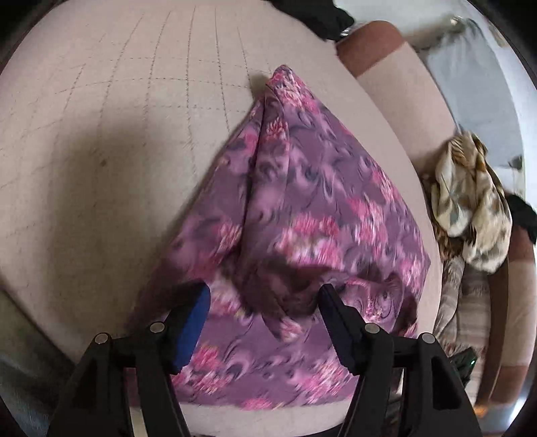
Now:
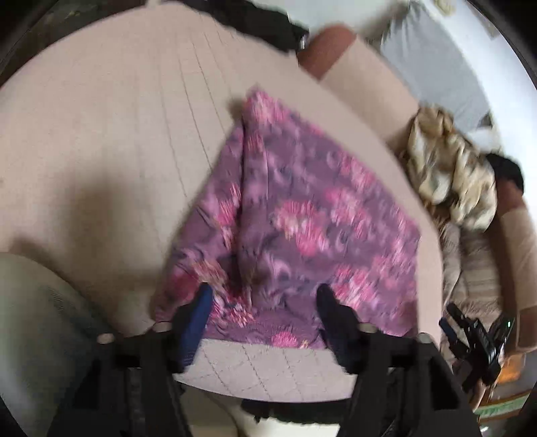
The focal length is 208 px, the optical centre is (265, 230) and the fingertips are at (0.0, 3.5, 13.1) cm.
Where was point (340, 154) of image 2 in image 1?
[371, 161]
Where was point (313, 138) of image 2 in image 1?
[343, 138]
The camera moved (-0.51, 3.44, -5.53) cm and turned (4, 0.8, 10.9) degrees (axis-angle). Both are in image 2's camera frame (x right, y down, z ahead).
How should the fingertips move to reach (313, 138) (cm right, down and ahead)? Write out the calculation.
Same point in image 1: (343, 138)
Lens distortion: too large to triangulate
Depth ~ 24.9 cm
Right of the camera ~ 6.3 cm
Down from the camera ~ -12.0 cm
From the fingertips = (right, down, depth) - fingertips = (6.3, -12.0, 24.9) - (0.0, 3.5, 13.1) = (6.3, -15.5, 11.8) cm
Between the fingers? no
